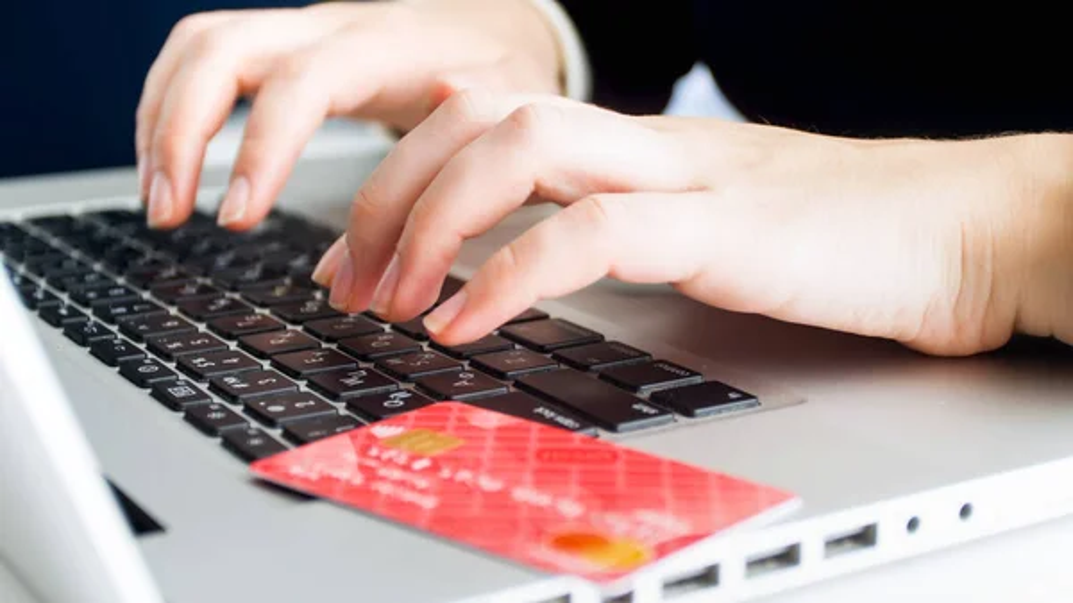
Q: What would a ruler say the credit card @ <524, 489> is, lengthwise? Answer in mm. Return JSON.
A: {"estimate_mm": 95}
